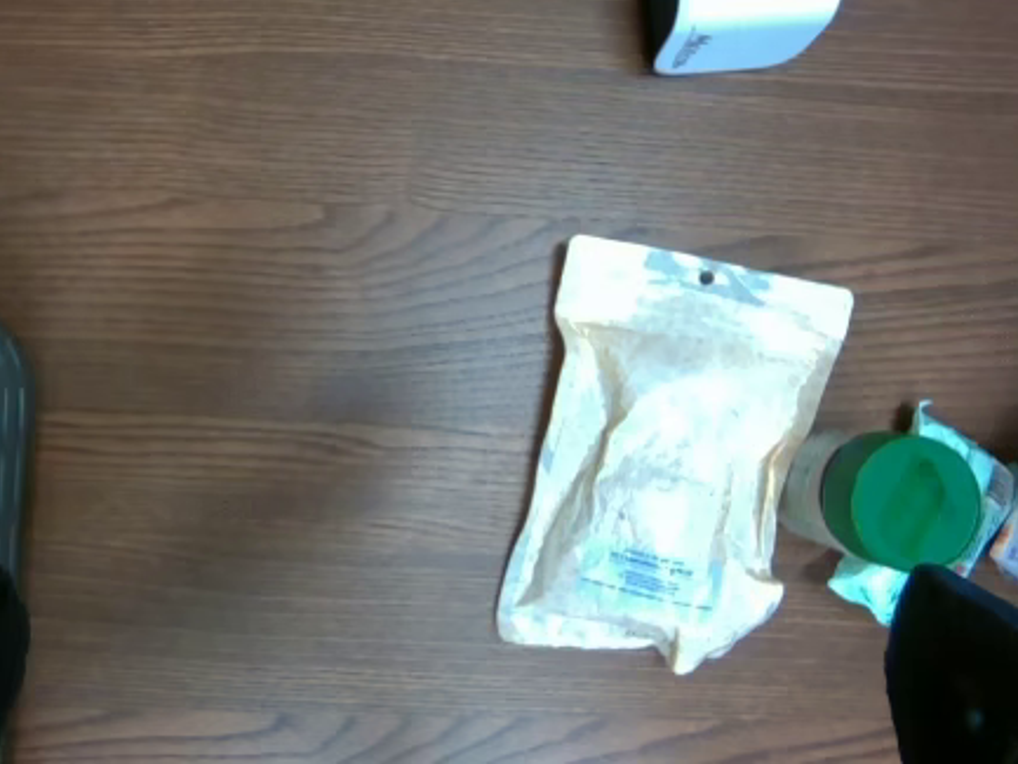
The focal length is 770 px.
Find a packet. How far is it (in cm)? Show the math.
Position in the image: (701, 339)
Opposite edges: (638, 647), (712, 261)
Size in the image = sqrt((712 - 638)**2 + (647 - 261)**2) = 393 px
True size ~ 21.7 cm
Distance from the camera = focal length * true size / size in the image = 770 * 21.7 / 393 = 42.5 cm
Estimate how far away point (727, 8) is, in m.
0.39
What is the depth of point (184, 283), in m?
0.42
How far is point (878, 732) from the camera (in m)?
0.44
